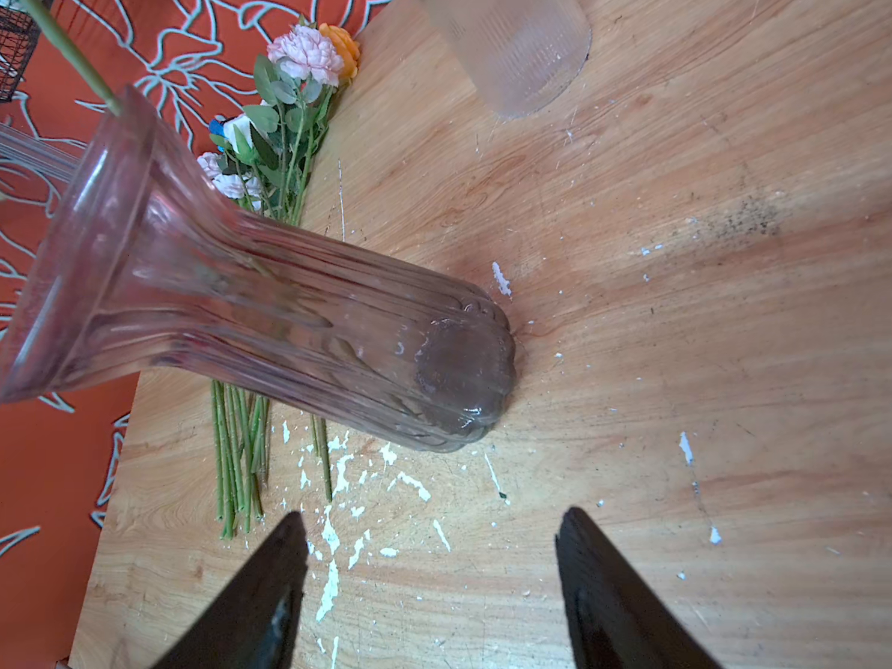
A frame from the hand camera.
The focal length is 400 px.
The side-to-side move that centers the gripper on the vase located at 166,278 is 7.4cm to the left.
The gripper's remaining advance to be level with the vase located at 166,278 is 4.3cm.
